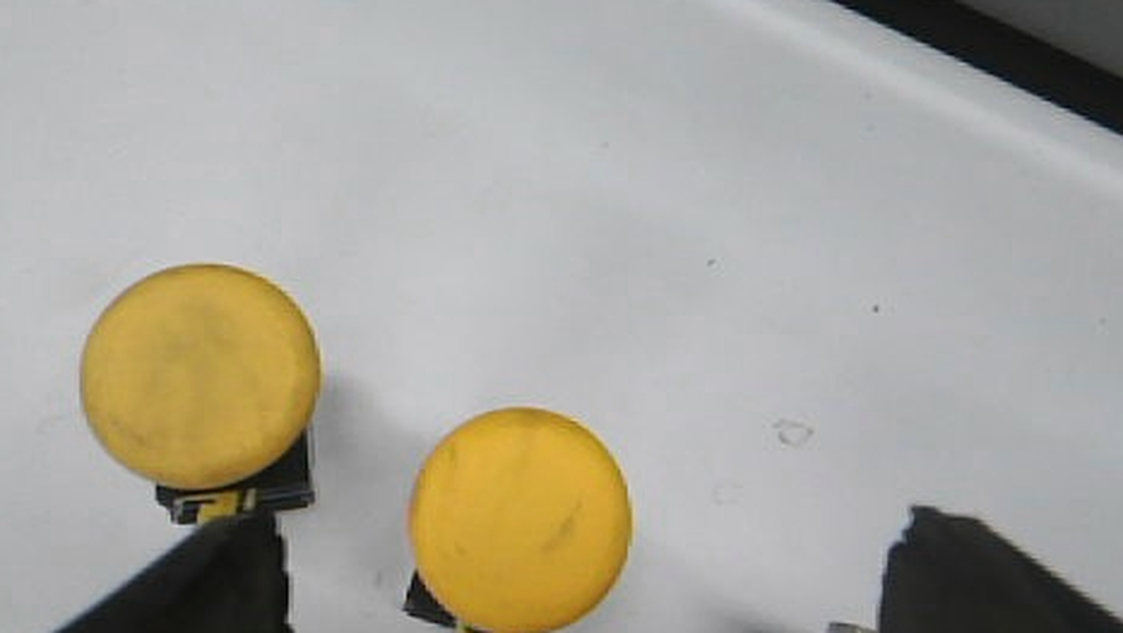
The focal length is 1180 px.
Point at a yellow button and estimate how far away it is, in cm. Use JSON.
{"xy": [200, 367], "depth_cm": 19.5}
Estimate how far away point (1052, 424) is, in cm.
29.9
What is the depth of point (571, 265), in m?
0.290
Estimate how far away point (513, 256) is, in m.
0.289
